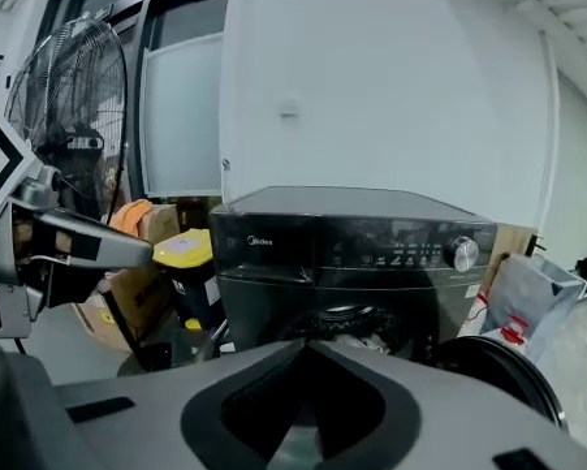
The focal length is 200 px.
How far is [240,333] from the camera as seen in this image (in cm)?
43.0

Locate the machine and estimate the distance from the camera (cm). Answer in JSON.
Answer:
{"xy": [345, 254], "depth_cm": 32.7}

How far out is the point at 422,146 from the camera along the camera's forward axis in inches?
35.96

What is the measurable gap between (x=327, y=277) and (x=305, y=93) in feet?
3.191

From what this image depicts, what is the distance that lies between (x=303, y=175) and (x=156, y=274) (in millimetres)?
1057

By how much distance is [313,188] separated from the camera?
2.344 feet

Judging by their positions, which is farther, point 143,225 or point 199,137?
point 199,137

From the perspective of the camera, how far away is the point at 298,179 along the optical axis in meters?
1.038

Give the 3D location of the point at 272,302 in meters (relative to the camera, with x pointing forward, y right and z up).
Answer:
(0.383, -0.043, -0.136)

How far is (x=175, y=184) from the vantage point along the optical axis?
4.743 feet

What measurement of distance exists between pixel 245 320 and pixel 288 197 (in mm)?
318

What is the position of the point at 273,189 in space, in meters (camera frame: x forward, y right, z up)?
(0.700, -0.070, 0.163)

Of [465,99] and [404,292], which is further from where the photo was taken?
[465,99]

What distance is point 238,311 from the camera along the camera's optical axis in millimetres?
407

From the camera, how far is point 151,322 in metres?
1.002

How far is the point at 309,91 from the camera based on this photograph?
0.891m

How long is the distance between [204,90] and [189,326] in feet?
5.193

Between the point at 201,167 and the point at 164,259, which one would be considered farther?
the point at 201,167
